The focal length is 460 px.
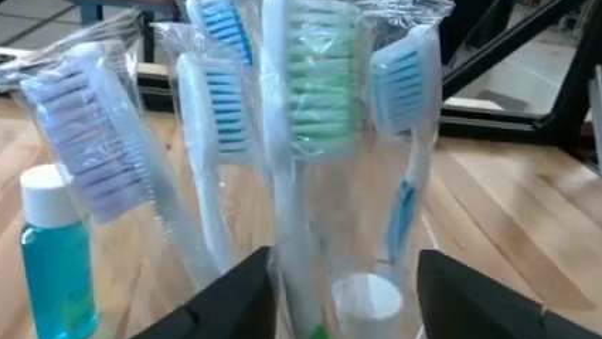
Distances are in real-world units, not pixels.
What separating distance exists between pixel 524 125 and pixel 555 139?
4.4 centimetres

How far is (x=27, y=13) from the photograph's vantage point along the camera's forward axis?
401.0cm

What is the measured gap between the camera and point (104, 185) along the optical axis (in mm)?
119

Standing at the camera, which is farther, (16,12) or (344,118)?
(16,12)

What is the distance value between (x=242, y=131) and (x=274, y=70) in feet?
0.068

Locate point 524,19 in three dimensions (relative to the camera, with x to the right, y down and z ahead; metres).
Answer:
(0.262, -0.175, 0.538)

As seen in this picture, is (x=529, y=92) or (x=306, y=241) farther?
(x=529, y=92)

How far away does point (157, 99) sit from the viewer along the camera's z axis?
518 mm

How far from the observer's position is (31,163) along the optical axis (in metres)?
0.380

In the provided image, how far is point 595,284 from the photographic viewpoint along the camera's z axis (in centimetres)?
33.6

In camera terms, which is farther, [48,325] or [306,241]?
[48,325]

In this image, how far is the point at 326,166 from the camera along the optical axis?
0.375 ft

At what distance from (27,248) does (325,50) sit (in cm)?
16.1

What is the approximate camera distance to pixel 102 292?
0.262m

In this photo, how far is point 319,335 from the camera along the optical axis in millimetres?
116

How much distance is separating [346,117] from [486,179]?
16.40 inches

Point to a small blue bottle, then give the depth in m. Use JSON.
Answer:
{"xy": [58, 267], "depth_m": 0.205}

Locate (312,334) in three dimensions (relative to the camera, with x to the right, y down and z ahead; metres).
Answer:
(0.003, 0.042, 0.115)
